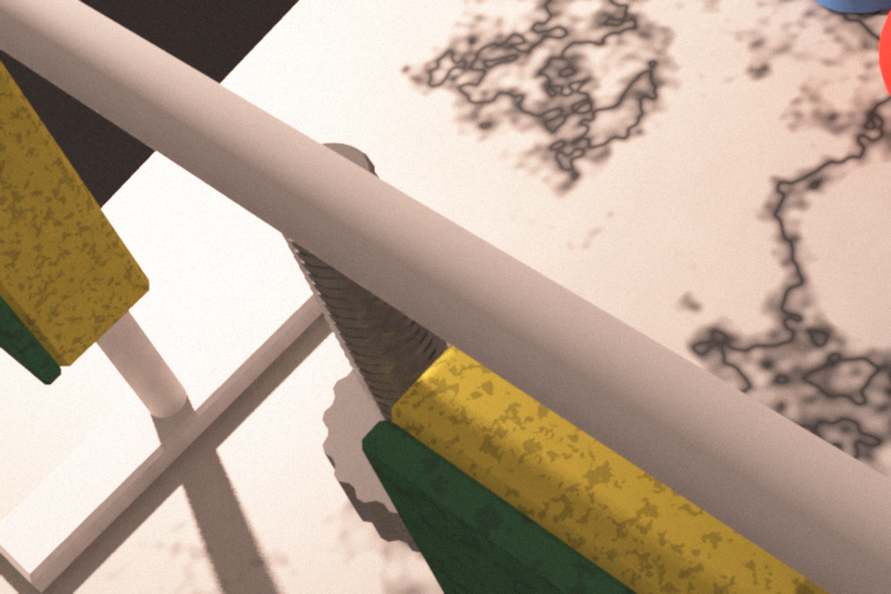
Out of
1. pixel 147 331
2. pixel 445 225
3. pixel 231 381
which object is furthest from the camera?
pixel 147 331

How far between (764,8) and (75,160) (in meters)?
1.160

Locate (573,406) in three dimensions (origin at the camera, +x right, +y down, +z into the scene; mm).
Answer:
(17, 15, 187)

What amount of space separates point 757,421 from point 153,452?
37.2cm

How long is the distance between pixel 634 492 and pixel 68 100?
1.566m

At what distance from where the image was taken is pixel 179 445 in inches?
20.47

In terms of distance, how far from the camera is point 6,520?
51.1 centimetres

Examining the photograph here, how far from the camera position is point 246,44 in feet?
5.428

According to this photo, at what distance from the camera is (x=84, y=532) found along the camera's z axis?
504 mm

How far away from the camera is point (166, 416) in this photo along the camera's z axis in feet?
1.710

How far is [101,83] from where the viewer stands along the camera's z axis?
24.3cm

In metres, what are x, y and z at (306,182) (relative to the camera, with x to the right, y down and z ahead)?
(-0.021, -0.018, 0.215)

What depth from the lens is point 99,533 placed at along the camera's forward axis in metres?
0.510

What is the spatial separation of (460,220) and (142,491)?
162 mm

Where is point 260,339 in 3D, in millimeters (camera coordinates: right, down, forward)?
(-70, 16, 533)

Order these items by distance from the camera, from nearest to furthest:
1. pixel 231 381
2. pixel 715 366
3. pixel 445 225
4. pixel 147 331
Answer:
pixel 445 225, pixel 715 366, pixel 231 381, pixel 147 331

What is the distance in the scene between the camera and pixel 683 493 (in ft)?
0.587

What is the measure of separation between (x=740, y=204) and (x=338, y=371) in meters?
0.165

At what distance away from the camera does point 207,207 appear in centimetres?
59.7

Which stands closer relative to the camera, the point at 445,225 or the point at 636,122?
the point at 445,225

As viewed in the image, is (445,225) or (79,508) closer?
(445,225)
